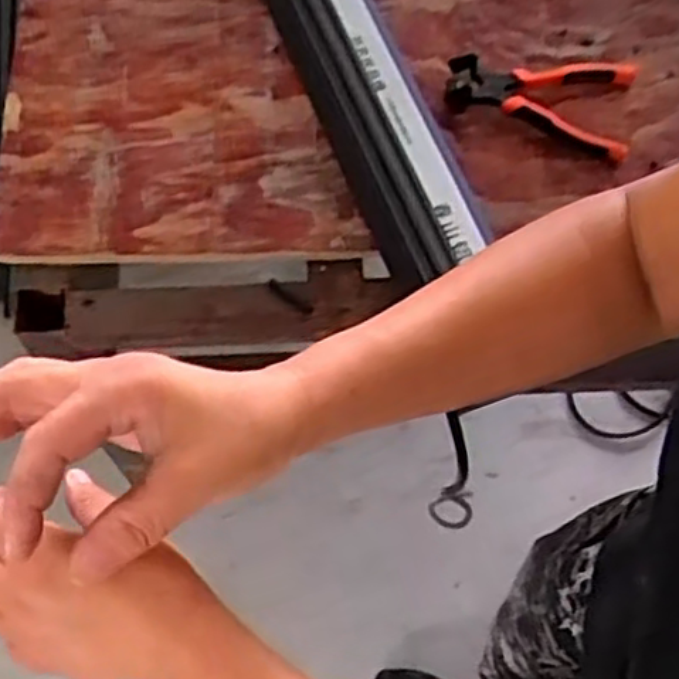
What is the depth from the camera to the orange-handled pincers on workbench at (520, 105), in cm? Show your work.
Edge pixels: (447, 61), (634, 79)
True size across the line of sight: about 16.9 cm
Size in the image = sqrt((634 - 447)^2 + (79 - 61)^2) = 188 px
Focal length: about 900 px
Depth = focal length * true size / size in the image = 900 * 16.9 / 188 = 80.9 cm
